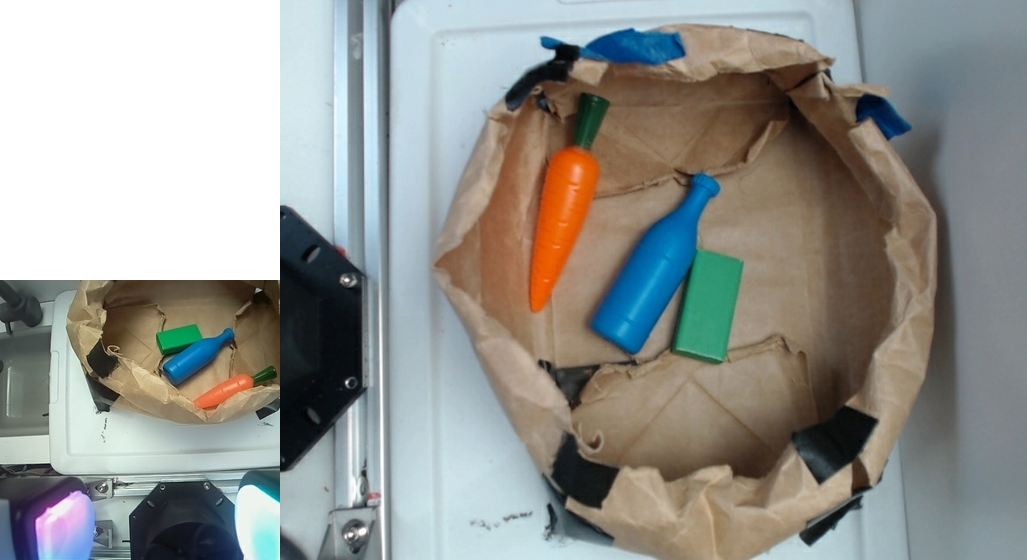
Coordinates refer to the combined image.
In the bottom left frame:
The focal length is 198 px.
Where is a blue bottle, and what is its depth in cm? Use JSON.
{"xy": [196, 358], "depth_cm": 26.2}
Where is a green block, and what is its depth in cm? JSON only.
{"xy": [179, 337], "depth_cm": 27.4}
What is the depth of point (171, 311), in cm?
30.1
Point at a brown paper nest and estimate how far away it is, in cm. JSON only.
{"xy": [155, 396], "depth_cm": 17.0}
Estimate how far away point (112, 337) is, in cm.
29.9
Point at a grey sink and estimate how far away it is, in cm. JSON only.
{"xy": [12, 387], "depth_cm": 37.6}
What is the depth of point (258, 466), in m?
0.279
